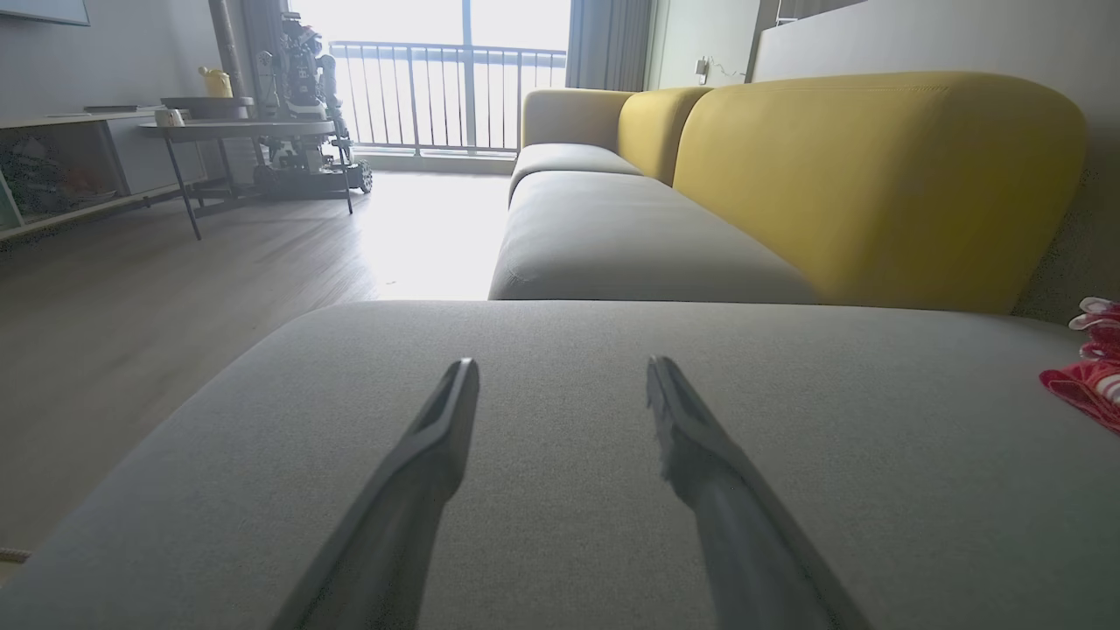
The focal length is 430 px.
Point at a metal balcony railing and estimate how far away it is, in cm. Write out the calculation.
Location: (433, 94)
Edge pixels: (444, 149), (448, 46)
Size in the image = √((448 - 444)² + (149 - 46)²) = 103 px
True size ≈ 66.0 cm
Depth = focal length · true size / size in the image = 430 · 66.0 / 103 = 275.5 cm
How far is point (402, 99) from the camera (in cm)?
289.2
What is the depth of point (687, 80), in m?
2.03
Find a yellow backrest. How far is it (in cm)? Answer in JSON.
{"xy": [896, 176], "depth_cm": 60.8}
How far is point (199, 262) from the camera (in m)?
1.46
